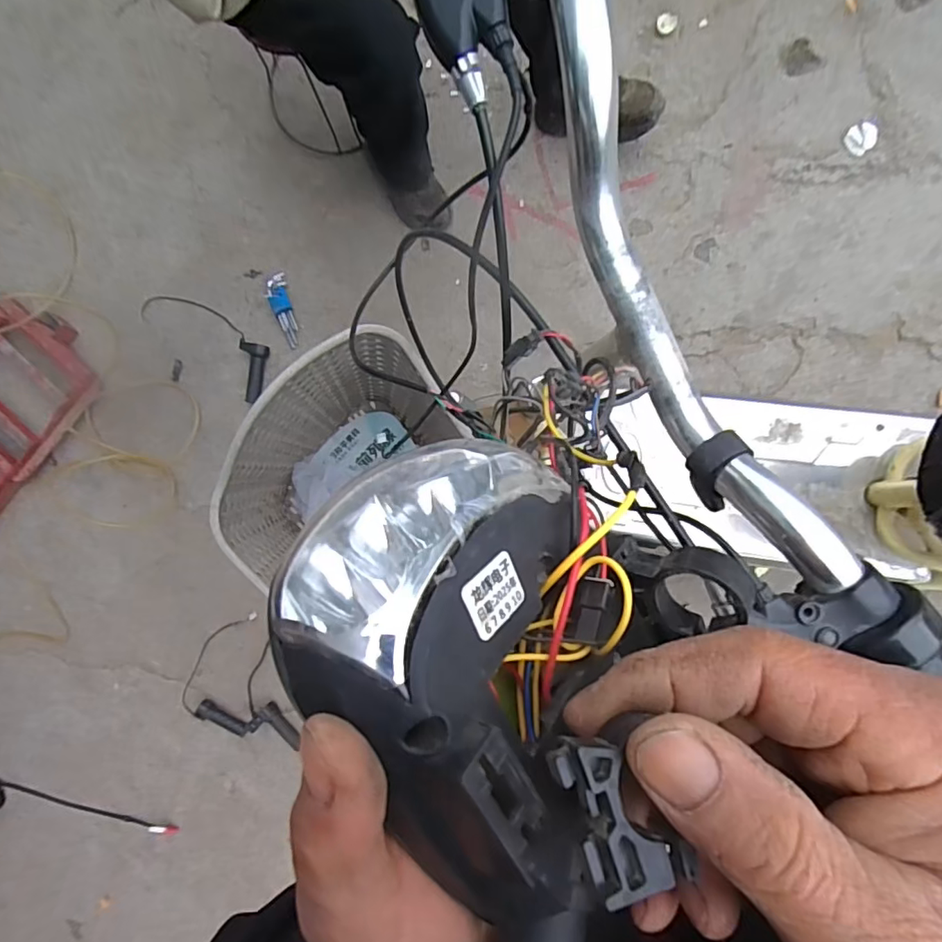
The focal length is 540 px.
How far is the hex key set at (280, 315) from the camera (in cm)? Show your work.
Endpoints: (275, 273), (294, 349)
Actual span ≈ 18.5 cm
Span in the image = √((294 − 275)² + (349 − 273)²) = 78 px
Depth = focal length × actual span / span in the image = 540 × 18.5 / 78 = 128.1 cm
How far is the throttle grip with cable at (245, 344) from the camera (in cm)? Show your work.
Endpoints: (147, 298), (260, 396)
Actual span ≈ 36.0 cm
Span in the image = √((260 − 147)² + (396 − 298)²) = 150 px
Depth = focal length × actual span / span in the image = 540 × 36.0 / 150 = 129.6 cm
